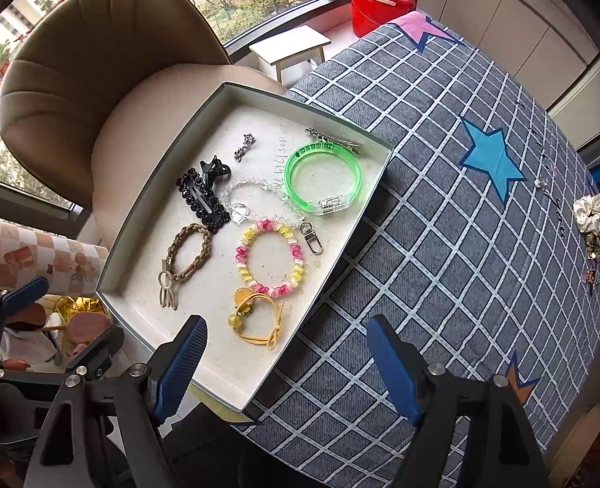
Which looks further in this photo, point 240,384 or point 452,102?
point 452,102

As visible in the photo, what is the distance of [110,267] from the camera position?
8.80 inches

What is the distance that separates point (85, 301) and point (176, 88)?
909mm

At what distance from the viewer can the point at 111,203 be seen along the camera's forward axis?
1.327 feet

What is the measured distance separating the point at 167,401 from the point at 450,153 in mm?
344

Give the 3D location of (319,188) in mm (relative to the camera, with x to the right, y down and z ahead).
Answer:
(20, -56, 248)

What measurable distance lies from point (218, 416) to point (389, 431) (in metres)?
0.19

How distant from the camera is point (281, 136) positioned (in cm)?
26.1

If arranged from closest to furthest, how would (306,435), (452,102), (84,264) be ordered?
1. (306,435)
2. (452,102)
3. (84,264)

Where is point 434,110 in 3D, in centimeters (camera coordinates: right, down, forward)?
(18.3, -18.0, 26.6)

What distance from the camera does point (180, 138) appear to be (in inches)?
9.42

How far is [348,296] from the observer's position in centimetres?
23.5

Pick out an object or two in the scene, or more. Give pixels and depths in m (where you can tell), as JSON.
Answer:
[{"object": "small stool", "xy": [293, 50], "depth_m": 0.745}, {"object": "black beaded clip", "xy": [201, 200], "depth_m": 0.247}, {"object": "braided tan hair tie", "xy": [187, 257]}, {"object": "clear bead chain", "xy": [252, 202]}, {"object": "white scrunchie", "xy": [589, 216]}, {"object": "green bangle", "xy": [323, 178]}]

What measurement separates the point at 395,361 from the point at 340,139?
0.23 m

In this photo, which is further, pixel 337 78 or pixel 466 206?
pixel 337 78

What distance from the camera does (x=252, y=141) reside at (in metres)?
0.26

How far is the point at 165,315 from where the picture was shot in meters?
0.24

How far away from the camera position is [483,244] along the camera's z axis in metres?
0.23
